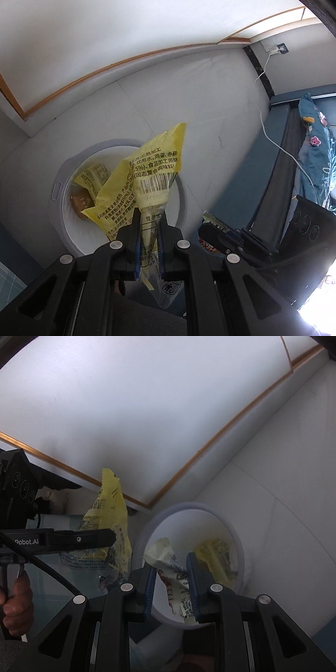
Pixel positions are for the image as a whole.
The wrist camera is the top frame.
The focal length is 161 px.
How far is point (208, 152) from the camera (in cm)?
57.5
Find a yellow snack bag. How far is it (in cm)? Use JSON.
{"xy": [148, 176], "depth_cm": 10.4}
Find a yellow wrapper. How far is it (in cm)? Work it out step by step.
Position in the image: (93, 179)
Edges: (86, 189), (106, 169)
Apparent size = sqrt((106 - 86)**2 + (189 - 169)**2) = 28 px
Actual size ~ 6.4 cm
Distance from the camera = focal length * actual size / apparent size = 161 * 6.4 / 28 = 36.8 cm
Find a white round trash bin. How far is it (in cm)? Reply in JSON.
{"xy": [58, 189], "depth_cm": 17.0}
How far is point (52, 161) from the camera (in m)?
0.351
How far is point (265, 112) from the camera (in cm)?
88.3
